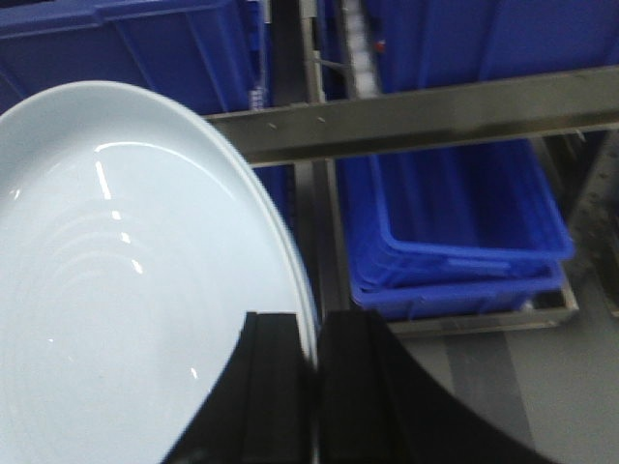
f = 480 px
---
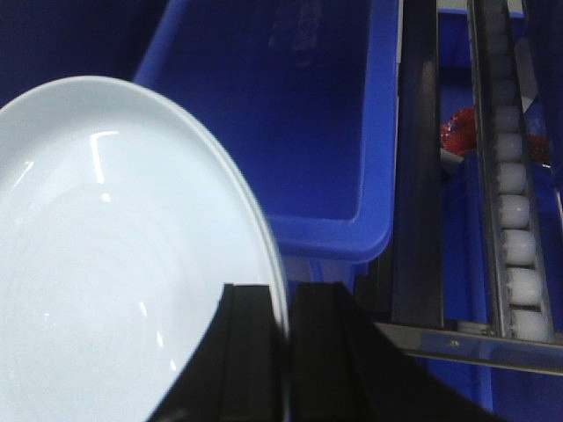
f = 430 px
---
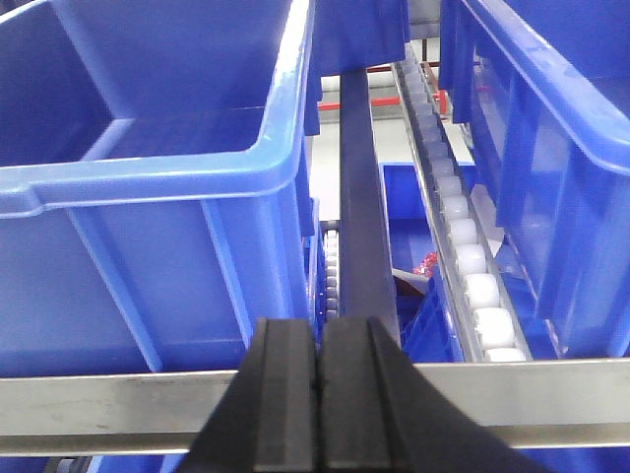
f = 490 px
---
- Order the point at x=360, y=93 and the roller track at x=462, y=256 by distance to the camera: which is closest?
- The roller track at x=462, y=256.
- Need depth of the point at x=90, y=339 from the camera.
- 30.5 cm.
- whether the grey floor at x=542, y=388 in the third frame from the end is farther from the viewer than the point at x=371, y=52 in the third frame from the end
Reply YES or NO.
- YES.
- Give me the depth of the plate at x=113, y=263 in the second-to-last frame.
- 15.2 cm.
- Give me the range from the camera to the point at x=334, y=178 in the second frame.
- 41.7 cm.
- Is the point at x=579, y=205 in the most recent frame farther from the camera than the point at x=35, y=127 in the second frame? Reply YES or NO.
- YES.
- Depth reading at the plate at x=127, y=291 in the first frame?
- 15.5 cm.
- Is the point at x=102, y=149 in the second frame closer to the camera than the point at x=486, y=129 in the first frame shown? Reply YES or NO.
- YES.
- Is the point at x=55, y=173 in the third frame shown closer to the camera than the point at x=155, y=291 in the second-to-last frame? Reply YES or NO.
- NO.
